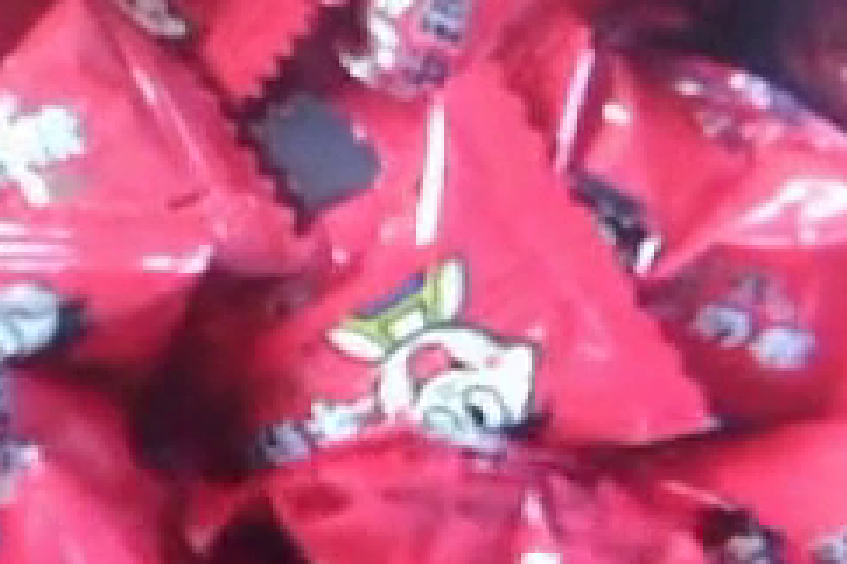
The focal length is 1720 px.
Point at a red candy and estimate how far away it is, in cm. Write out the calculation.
Position in the image: (810, 267)
Endpoints: (681, 352), (785, 95)
Size in pixels = sqrt((785 - 681)^2 + (352 - 95)^2) = 277 px
True size: about 2.0 cm
Depth = focal length * true size / size in pixels = 1720 * 2.0 / 277 = 12.4 cm
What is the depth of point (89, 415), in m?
0.120
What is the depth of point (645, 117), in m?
0.123
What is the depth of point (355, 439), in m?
0.127
